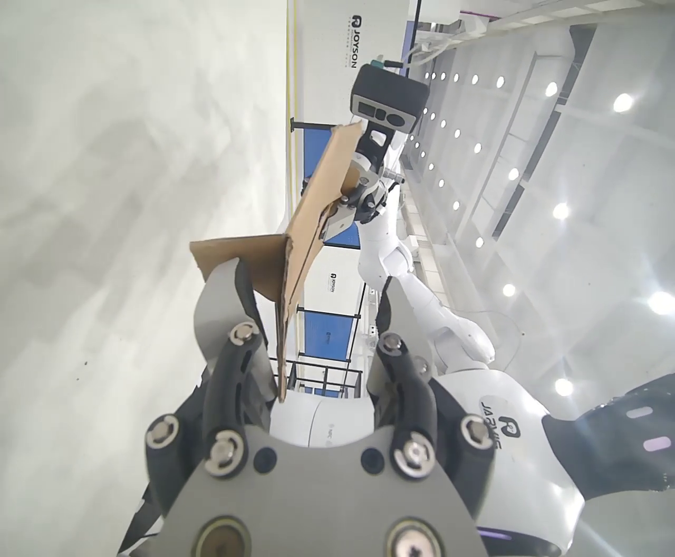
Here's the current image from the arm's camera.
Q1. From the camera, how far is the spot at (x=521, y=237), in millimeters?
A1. Approx. 4045 millimeters.

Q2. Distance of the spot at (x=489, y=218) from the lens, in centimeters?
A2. Approx. 480.6 centimeters.

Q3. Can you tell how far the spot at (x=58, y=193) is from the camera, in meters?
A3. Approx. 0.139 meters.

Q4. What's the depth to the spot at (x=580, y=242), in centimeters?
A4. Approx. 309.7 centimeters.

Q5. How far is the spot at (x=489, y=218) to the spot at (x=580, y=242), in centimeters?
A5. Approx. 186.0 centimeters.

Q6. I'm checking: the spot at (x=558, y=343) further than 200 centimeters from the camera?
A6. Yes.

